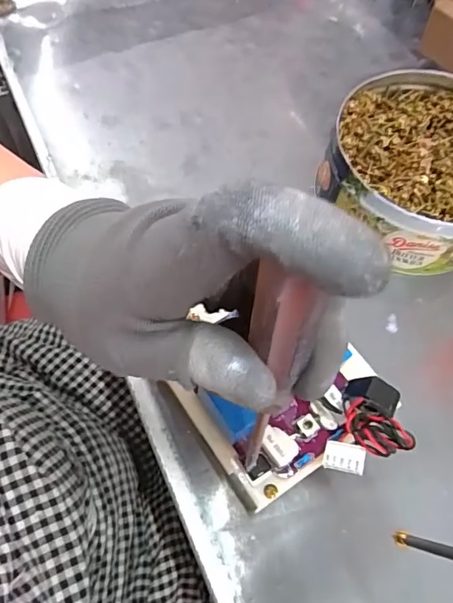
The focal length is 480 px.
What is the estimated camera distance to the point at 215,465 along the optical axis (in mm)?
296

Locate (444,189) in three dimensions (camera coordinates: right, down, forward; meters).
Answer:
(0.151, -0.076, 0.347)

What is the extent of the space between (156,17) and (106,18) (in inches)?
1.95

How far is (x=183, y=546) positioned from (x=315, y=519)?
0.530 ft

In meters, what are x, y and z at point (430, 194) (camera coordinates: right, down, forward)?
(0.141, -0.072, 0.344)

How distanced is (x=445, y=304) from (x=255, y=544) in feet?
0.724

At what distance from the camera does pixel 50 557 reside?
0.276 metres

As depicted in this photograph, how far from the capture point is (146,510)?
0.426 meters

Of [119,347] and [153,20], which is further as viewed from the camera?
[153,20]

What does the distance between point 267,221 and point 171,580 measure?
1.198ft

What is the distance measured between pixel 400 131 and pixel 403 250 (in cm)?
10.3

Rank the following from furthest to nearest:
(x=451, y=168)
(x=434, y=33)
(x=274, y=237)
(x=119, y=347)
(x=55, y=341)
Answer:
(x=55, y=341)
(x=434, y=33)
(x=451, y=168)
(x=119, y=347)
(x=274, y=237)

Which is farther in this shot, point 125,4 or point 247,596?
point 125,4

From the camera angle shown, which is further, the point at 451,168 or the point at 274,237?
the point at 451,168

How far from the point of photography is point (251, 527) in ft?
0.924

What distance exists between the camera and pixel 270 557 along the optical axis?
27.5cm

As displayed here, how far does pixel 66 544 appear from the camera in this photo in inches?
11.04

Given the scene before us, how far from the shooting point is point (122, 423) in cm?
46.4

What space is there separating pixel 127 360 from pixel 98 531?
25.6 centimetres

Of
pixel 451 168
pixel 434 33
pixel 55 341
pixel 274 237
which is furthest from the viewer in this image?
pixel 55 341

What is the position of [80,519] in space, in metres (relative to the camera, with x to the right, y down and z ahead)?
(-0.094, 0.142, 0.295)

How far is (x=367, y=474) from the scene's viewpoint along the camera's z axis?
0.305 meters

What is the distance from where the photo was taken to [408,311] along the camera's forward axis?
359 millimetres
